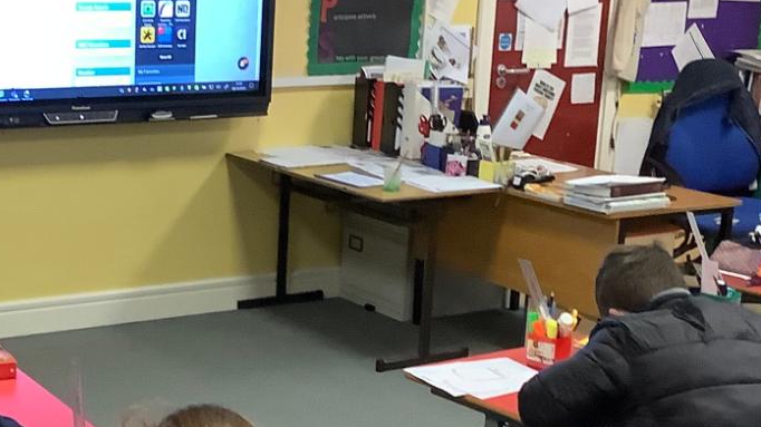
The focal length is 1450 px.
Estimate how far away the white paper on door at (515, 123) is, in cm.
691.4
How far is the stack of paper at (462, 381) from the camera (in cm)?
343.9
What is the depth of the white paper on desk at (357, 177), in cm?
577.7
